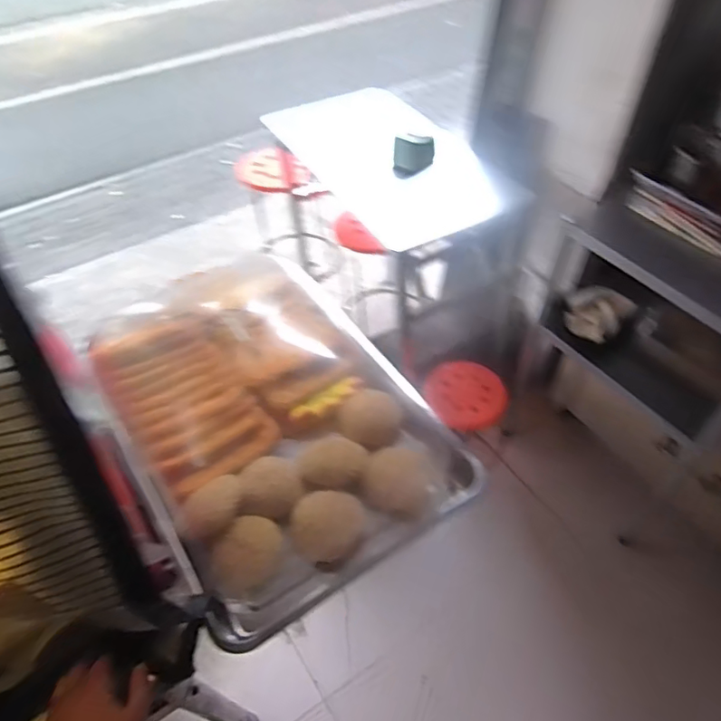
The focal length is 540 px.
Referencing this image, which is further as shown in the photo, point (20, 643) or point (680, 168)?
point (680, 168)

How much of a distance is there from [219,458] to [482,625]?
42.08 inches

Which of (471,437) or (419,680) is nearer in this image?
(419,680)

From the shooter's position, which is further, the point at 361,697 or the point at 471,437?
the point at 471,437

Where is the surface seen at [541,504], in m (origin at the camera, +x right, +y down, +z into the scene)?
(0.567, 0.451, 1.618)

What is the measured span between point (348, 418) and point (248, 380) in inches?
6.66

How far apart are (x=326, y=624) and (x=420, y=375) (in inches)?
29.70

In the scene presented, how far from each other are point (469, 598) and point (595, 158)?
119.4cm

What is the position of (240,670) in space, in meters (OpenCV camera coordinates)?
(-0.305, 0.793, 1.335)

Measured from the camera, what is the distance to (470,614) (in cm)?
145.0

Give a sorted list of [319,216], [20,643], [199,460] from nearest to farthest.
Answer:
1. [20,643]
2. [199,460]
3. [319,216]

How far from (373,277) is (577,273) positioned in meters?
0.775

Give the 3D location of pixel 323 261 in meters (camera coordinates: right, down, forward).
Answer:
(-0.162, -0.448, 2.515)

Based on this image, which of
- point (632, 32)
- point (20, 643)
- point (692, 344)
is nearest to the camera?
point (20, 643)

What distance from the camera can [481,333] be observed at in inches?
61.80

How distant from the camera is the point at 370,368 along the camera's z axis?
816mm

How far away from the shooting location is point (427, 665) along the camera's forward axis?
136.3 cm

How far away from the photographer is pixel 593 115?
3.961 ft

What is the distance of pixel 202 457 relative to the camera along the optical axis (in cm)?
74.1

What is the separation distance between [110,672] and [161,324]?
0.497m

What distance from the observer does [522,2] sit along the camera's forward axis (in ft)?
4.201

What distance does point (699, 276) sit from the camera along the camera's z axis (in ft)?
3.818

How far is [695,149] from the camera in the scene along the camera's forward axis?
116.2 cm
